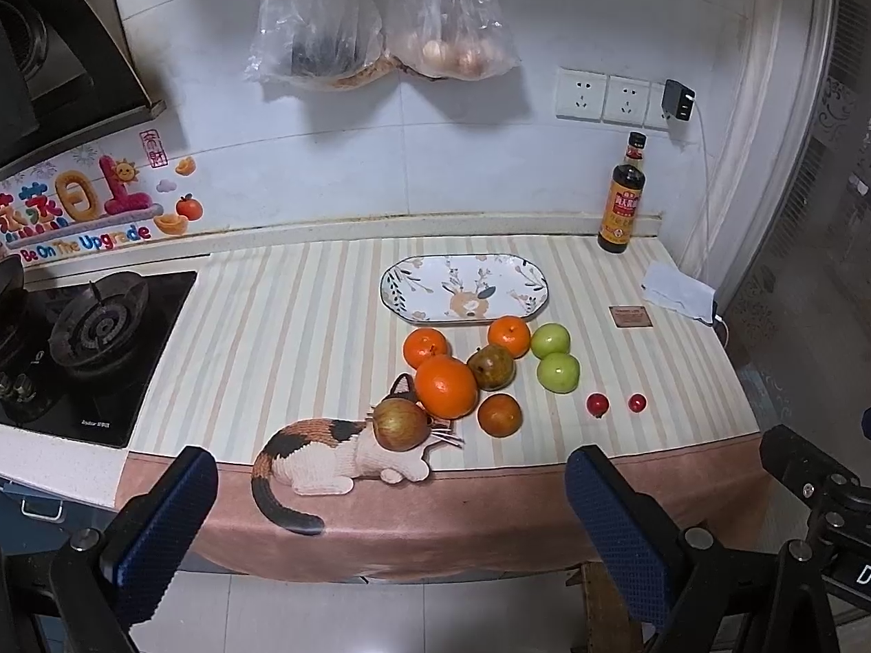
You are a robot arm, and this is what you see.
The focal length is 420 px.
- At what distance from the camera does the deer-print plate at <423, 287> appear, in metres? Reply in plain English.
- Along the camera's viewing axis, the deer-print plate at <423, 287> is 0.734 metres out.
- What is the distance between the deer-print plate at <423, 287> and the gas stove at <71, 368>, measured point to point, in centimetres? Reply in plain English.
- The distance separating the deer-print plate at <423, 287> and the gas stove at <71, 368> is roughly 71.2 centimetres.
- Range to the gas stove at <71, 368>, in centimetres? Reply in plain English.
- The gas stove at <71, 368> is at a depth of 66.8 centimetres.
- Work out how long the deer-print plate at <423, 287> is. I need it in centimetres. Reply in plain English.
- End to end, the deer-print plate at <423, 287> spans about 28.8 centimetres.
